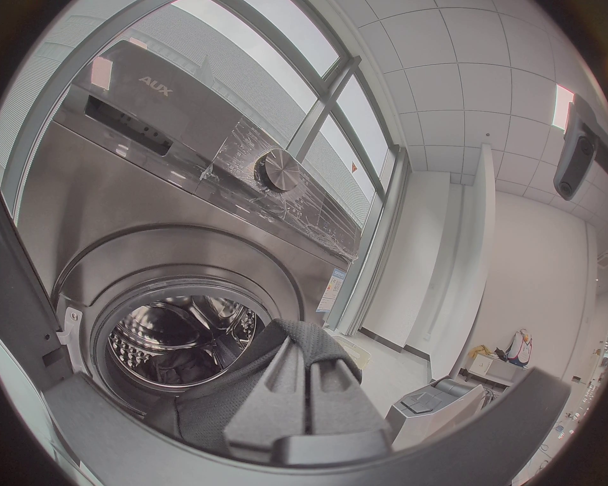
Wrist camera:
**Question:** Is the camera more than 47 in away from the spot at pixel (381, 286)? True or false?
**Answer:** True.

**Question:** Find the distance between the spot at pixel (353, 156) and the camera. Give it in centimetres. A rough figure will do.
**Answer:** ~159 cm.

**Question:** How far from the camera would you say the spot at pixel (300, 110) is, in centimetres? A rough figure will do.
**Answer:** ~106 cm.

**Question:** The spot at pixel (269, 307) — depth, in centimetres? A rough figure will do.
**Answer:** ~27 cm.

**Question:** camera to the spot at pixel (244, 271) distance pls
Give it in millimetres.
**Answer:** ~232 mm.

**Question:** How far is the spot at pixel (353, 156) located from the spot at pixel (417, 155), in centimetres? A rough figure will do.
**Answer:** ~143 cm.

